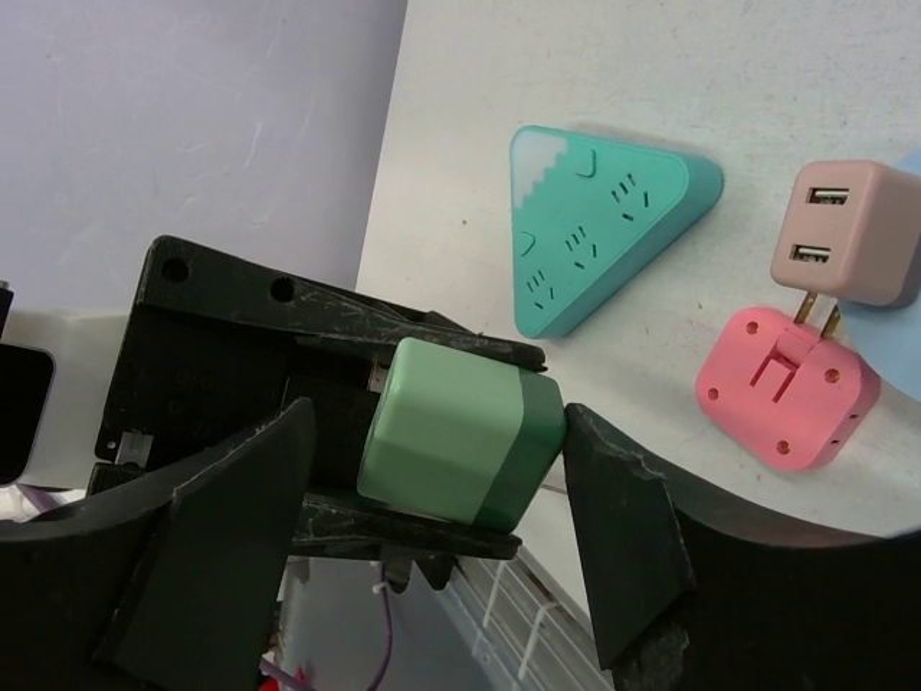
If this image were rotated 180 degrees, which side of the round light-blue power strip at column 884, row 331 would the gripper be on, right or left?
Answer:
right
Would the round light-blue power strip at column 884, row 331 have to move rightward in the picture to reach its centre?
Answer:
no
